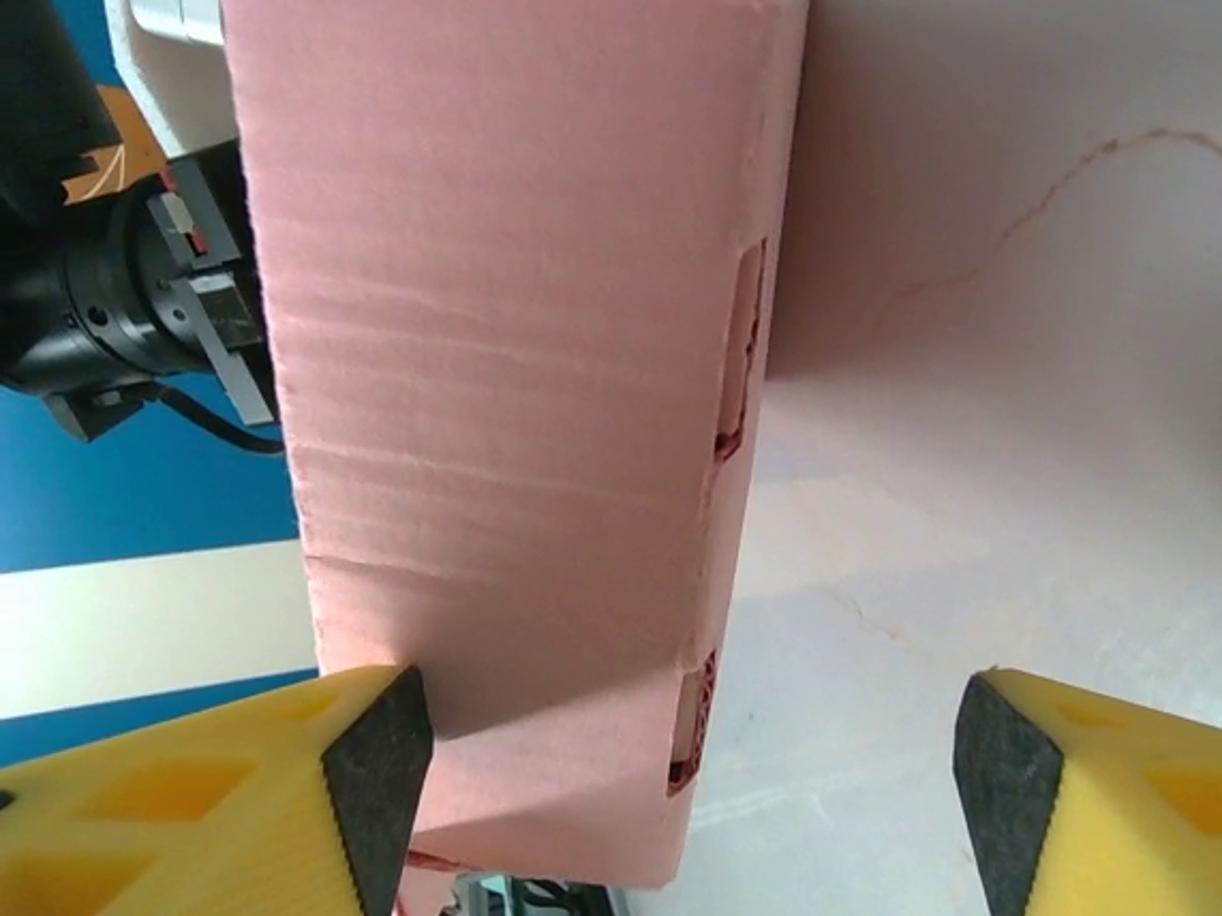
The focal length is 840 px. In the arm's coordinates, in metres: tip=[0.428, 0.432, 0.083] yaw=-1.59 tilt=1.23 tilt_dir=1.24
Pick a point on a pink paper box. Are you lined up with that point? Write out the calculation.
Pink paper box: pixel (516, 142)
Spot straight below the gripper: (692, 705)
Error right in the image ≈ 0.009 m (measured in the arm's xy plane; from this camera angle, the point appears left of the landing spot)
Error up in the image ≈ 0.058 m
Image right, in the arm's axes = (cos(yaw), sin(yaw)) = (cos(-1.59), sin(-1.59)) = (-0.019, -1.000)
Image up, in the arm's axes = (-sin(yaw), cos(yaw)) = (1.000, -0.019)
Move = error right × image right + error up × image up = 0.009 × (-0.019, -1.000) + 0.058 × (1.000, -0.019) = (0.058, -0.010) m
Target = tip + move = (0.428, 0.432) + (0.058, -0.010) = (0.486, 0.422) m
Distance to move = √(0.058² + (-0.010)²) = 0.059 m
Lined up (within 0.02 m)? 0.059 ≥ 0.02, so no
